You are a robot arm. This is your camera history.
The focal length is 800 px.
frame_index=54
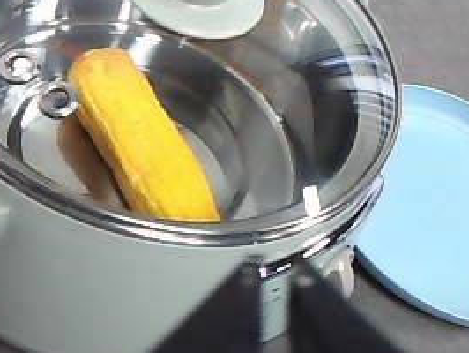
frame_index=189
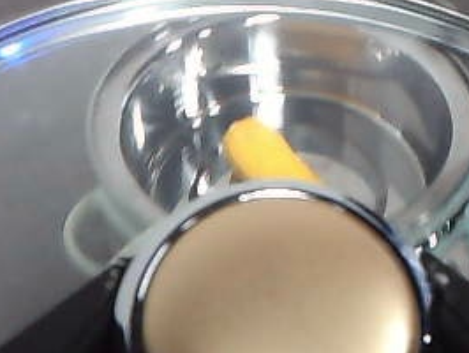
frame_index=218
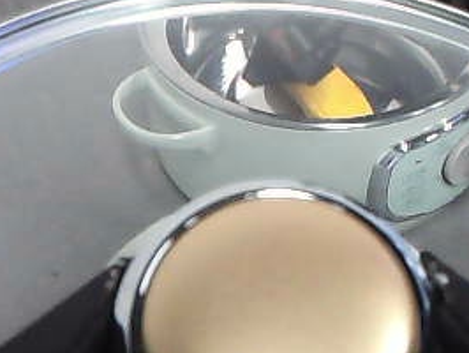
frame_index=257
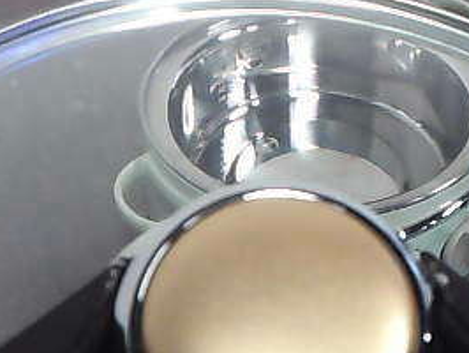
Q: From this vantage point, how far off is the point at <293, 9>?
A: 252 millimetres
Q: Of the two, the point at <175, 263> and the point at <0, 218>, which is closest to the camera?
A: the point at <175, 263>
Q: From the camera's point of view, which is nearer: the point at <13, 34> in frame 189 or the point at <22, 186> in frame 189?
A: the point at <13, 34> in frame 189
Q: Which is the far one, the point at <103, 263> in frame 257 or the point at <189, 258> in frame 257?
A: the point at <103, 263> in frame 257
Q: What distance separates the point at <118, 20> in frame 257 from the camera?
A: 227 millimetres
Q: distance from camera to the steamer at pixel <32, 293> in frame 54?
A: 352 millimetres
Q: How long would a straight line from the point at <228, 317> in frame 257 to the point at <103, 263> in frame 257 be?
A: 575 millimetres
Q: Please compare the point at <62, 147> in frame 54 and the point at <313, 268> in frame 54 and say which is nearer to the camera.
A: the point at <313, 268> in frame 54
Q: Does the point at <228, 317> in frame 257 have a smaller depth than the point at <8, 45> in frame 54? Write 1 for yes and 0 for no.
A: 1
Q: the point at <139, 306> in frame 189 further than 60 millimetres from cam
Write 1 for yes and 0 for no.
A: 1
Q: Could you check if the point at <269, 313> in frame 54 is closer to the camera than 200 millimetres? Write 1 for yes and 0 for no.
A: 0
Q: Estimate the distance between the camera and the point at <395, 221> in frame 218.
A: 498 millimetres
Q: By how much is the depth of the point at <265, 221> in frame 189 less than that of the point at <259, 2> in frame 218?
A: 104 millimetres
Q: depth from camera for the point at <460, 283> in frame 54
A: 518 millimetres
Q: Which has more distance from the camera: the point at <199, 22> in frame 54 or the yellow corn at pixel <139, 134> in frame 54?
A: the yellow corn at pixel <139, 134> in frame 54
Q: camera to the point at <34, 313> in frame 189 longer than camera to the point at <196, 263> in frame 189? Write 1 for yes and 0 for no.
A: 1
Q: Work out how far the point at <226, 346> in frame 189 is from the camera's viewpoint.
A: 99 millimetres
